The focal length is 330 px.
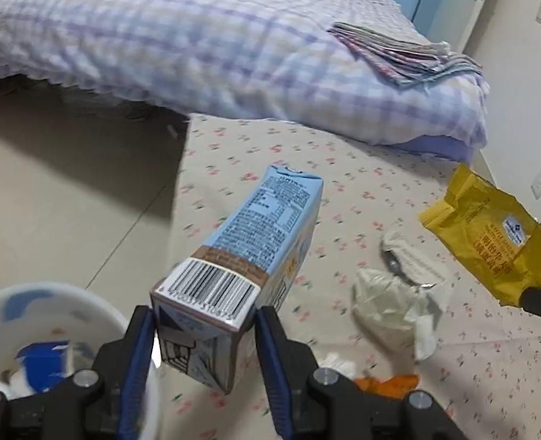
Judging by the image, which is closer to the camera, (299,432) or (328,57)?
(299,432)

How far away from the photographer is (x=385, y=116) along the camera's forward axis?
0.428 metres

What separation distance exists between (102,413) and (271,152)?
36.0 cm

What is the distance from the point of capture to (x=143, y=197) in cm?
69.9

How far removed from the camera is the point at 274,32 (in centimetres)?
46.9

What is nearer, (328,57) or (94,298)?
(94,298)

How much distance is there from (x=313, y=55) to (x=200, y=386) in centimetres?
46.4

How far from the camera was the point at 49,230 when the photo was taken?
1.855 feet

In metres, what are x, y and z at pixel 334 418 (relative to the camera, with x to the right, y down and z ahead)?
(0.017, 0.044, 0.064)

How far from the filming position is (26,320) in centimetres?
23.0

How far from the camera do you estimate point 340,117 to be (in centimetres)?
44.9

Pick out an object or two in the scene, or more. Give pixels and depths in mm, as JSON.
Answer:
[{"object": "light blue milk carton", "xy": [243, 249], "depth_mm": 125}, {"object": "checked quilt", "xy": [191, 30], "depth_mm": 468}]

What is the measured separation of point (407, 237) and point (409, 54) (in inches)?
11.25

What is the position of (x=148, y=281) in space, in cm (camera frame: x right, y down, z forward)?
(-22.5, 11.5, 57.5)

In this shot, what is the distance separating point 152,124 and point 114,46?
414mm

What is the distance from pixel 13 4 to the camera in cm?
46.2

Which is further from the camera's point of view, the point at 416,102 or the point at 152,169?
the point at 152,169

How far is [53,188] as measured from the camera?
634 mm
